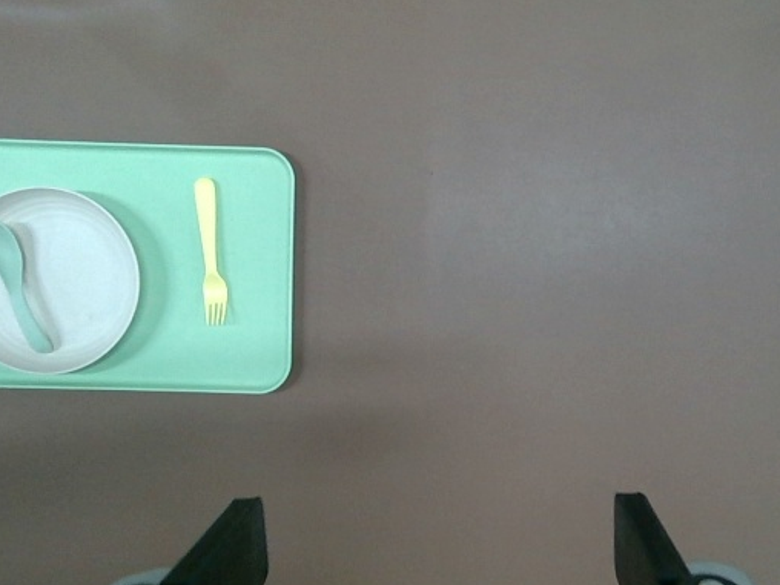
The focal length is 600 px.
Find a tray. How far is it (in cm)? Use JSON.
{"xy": [171, 350], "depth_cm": 64.3}
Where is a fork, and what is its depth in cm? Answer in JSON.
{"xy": [215, 286], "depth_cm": 64.0}
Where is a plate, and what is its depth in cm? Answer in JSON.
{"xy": [82, 263], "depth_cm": 63.4}
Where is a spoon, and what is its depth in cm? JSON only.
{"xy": [3, 251], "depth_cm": 61.6}
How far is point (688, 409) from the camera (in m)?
0.662
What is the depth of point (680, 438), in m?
0.663
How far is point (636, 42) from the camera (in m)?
0.646
